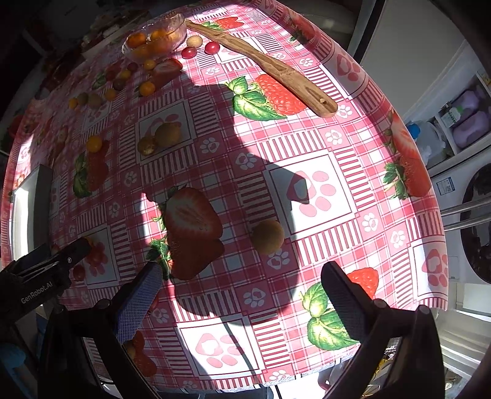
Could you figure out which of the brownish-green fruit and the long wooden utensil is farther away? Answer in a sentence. Looking at the brownish-green fruit and the long wooden utensil, the one further back is the long wooden utensil.
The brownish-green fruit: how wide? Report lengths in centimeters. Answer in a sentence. Measured across, the brownish-green fruit comes to 2.7 cm.
